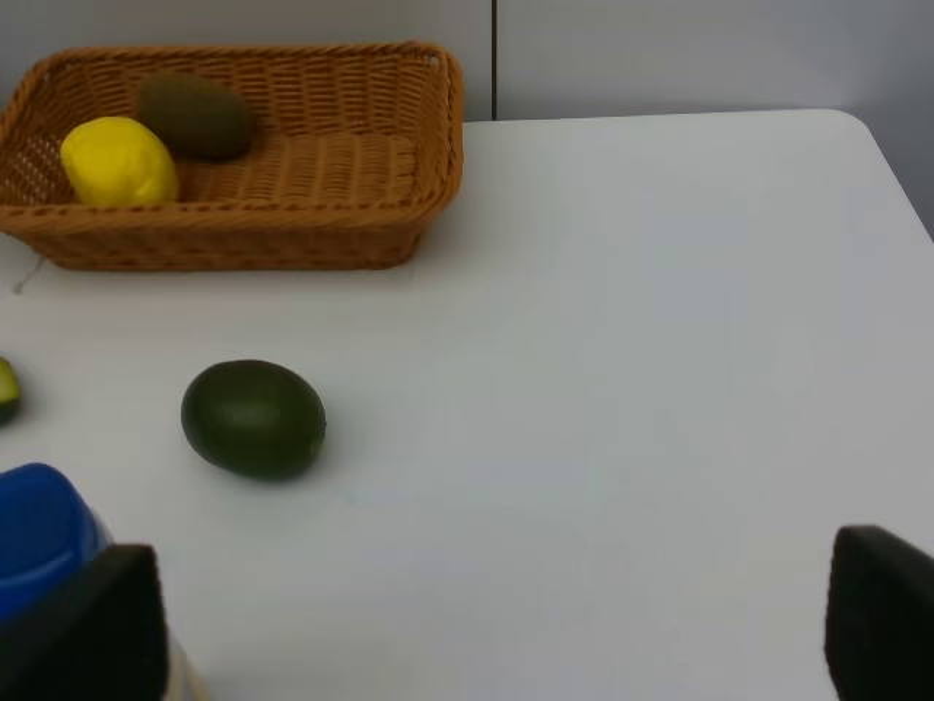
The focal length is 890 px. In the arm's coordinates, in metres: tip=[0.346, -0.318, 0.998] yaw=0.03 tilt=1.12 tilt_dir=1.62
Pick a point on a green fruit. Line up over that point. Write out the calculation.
Green fruit: pixel (254, 421)
Going straight down, the gripper lands: below the image
Error right in the image ≈ -0.105 m
Error up in the image ≈ 0.202 m
Image right, in the arm's axes = (cos(yaw), sin(yaw)) = (cos(0.03), sin(0.03)) = (1.000, 0.030)
Image up, in the arm's axes = (-sin(yaw), cos(yaw)) = (-0.030, 1.000)
Move = error right * image right + error up * image up = -0.105 * (1.000, 0.030) + 0.202 * (-0.030, 1.000) = (-0.111, 0.199) m
New position = tip + move = (0.346, -0.318) + (-0.111, 0.199) = (0.235, -0.119) m
Length of the move = sqrt((-0.111)^2 + 0.199^2) = 0.228 m
Lined up already (within 0.02 m)? 0.228 >= 0.02, so no
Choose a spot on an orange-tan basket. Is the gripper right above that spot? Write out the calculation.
Orange-tan basket: pixel (234, 234)
Going straight down, the gripper lands: below the image
Error right in the image ≈ -0.138 m
Error up in the image ≈ 0.343 m
Image right, in the arm's axes = (cos(yaw), sin(yaw)) = (cos(0.03), sin(0.03)) = (1.000, 0.030)
Image up, in the arm's axes = (-sin(yaw), cos(yaw)) = (-0.030, 1.000)
Move = error right * image right + error up * image up = -0.138 * (1.000, 0.030) + 0.343 * (-0.030, 1.000) = (-0.148, 0.339) m
New position = tip + move = (0.346, -0.318) + (-0.148, 0.339) = (0.198, 0.021) m
Length of the move = sqrt((-0.148)^2 + 0.339^2) = 0.370 m
Lined up (within 0.02 m)? 0.370 >= 0.02, so no
